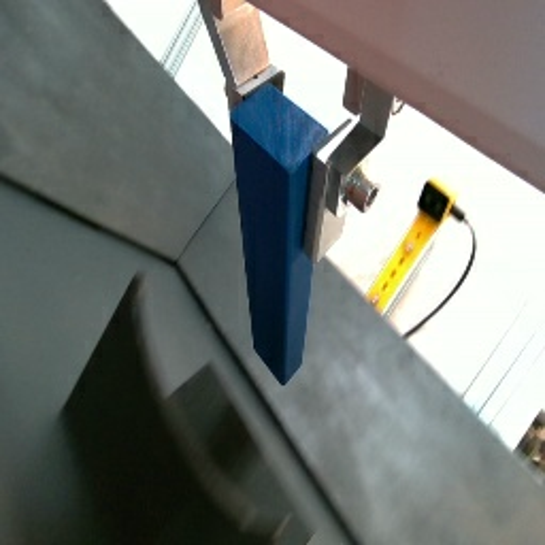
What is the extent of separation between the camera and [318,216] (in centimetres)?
11.8

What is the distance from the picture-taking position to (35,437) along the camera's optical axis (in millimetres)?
166

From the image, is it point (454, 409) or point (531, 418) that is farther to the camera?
point (531, 418)

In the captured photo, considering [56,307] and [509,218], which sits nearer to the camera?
[56,307]

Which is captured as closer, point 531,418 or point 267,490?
point 267,490

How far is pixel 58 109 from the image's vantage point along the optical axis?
0.344 meters

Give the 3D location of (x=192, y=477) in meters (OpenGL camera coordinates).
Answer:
(-0.031, -0.064, -0.139)

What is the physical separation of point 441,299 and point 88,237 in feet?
1.660

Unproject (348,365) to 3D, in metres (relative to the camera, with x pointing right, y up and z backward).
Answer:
(0.102, -0.084, -0.412)

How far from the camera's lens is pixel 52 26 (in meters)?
0.343

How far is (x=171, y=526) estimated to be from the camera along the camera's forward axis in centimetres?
14.0

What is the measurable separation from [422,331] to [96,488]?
1.619ft

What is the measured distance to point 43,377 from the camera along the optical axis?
0.635 feet

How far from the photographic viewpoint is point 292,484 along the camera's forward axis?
31.3cm

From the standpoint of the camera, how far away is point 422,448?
0.362 metres

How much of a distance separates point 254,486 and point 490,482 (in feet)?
0.925

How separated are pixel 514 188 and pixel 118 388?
1.919 ft
